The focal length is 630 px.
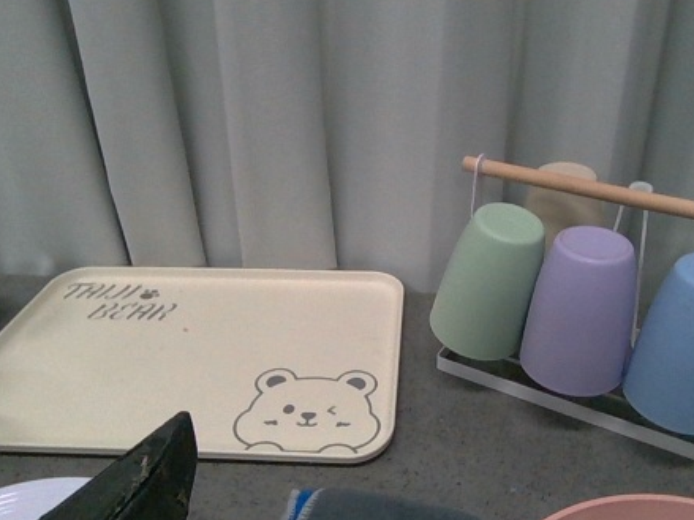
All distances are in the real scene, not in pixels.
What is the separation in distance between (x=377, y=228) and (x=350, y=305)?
3.44 inches

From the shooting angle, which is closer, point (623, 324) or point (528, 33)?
point (623, 324)

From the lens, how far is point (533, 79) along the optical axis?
59.9 cm

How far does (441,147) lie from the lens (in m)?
0.60

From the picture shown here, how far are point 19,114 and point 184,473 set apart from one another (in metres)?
0.65

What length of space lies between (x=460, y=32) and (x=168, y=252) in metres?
0.39

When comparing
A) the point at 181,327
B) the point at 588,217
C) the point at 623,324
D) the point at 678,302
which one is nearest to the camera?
the point at 678,302

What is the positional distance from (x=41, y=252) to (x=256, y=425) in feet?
1.28

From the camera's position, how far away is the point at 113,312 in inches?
26.36

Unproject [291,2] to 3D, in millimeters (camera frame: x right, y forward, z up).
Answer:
(-47, 553, 221)

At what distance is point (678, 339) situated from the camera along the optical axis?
38.9 centimetres

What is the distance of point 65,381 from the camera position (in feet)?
1.88

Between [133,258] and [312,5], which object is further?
[133,258]

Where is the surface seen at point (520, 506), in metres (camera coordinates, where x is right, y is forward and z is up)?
(0.121, 0.424, -0.172)

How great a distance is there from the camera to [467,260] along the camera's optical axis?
18.30 inches

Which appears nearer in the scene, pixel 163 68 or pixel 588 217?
pixel 588 217

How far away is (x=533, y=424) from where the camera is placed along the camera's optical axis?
1.622ft

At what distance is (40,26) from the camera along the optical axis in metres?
0.60

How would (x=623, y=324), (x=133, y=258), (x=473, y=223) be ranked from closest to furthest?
1. (x=623, y=324)
2. (x=473, y=223)
3. (x=133, y=258)

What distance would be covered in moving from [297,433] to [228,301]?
0.730 feet

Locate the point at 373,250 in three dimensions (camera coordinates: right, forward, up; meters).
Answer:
(0.030, 0.689, 0.010)

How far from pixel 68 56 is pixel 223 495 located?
43.4 cm

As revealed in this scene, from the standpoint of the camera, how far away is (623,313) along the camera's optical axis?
41.8 cm
